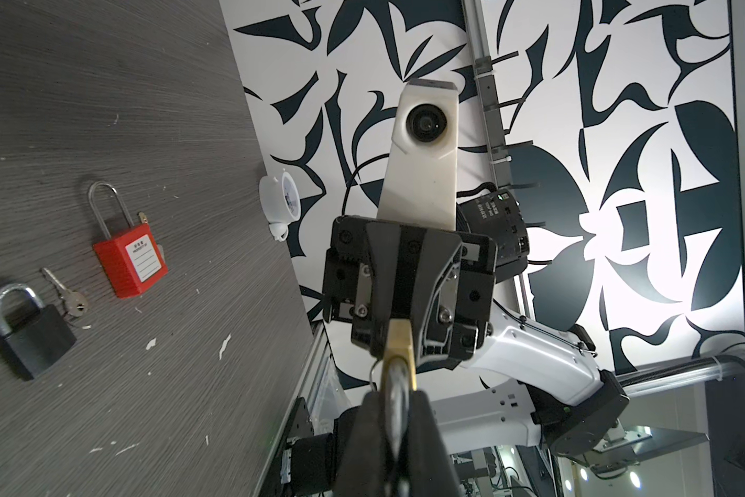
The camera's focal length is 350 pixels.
If the black padlock were moved farther out on its current side of the gripper, which way would it go in the image, right or left?
Answer:
Left.
To separate the black padlock from the gripper, is it good advice to move the black padlock toward the camera image's left?
Answer:
Yes.
Does the small key at (73,298) come after or before the image centre in a right-to-left scan?
Answer:
After.
